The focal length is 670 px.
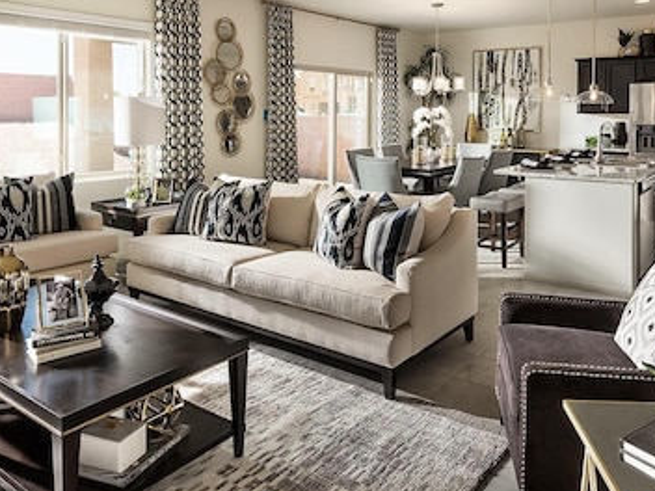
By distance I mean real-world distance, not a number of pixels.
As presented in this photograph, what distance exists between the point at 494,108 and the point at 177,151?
5079 mm

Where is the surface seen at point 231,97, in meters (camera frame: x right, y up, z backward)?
(-0.96, 1.52, -6.96)

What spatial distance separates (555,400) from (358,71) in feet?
24.7

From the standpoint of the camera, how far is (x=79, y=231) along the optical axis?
498 centimetres

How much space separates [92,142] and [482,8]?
15.2 feet

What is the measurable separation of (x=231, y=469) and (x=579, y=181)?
3.59 meters

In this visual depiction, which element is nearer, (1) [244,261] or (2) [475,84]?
(1) [244,261]

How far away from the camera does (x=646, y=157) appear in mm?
7176

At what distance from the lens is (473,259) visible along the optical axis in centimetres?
369

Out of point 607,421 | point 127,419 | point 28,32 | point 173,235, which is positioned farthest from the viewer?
point 28,32

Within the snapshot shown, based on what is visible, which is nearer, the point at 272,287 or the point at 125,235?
the point at 272,287

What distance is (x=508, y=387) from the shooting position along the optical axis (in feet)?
7.36

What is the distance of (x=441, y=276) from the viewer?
339 cm

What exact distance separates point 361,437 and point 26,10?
14.4 ft

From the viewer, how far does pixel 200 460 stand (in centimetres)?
262

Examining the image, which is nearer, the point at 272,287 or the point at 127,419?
the point at 127,419

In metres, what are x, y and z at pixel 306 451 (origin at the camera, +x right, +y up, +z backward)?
(-0.08, -0.82, -2.67)

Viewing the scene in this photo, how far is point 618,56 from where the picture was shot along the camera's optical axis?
8.23 metres

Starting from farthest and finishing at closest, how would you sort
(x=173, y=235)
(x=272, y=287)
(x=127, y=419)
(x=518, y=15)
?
(x=518, y=15), (x=173, y=235), (x=272, y=287), (x=127, y=419)

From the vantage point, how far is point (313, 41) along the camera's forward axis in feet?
26.6

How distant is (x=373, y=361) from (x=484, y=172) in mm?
3901

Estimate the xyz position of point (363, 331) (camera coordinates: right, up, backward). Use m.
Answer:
(0.18, -0.41, -3.19)

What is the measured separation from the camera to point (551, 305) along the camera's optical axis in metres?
2.66
